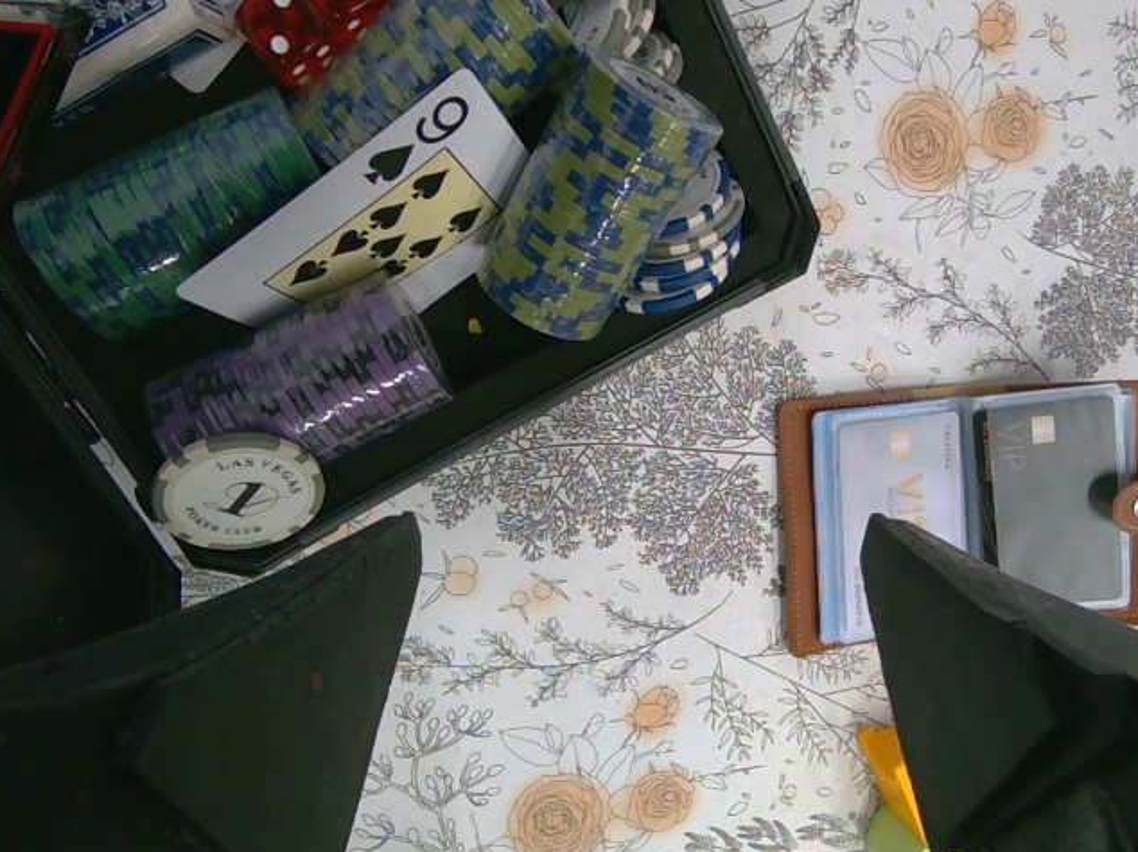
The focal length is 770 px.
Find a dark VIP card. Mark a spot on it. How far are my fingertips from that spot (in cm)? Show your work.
Where the fingertips would meet: pixel (645, 536), depth ≈ 14.9 cm
Dark VIP card: pixel (1047, 443), depth ≈ 30.9 cm
Forward = object depth - fingertip depth = 30.9 - 14.9 = 16.0 cm
Right of the fingertips ≈ 15.9 cm
Down from the fingertips ≈ -1.7 cm
Distance = √(forward² + right² + down²) = √(16.0² + 15.9² + (-1.7)²) = 22.6 cm
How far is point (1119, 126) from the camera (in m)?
0.327
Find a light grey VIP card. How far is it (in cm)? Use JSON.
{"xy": [898, 452], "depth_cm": 30.8}
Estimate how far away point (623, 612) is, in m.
0.296
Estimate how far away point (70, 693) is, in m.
0.062
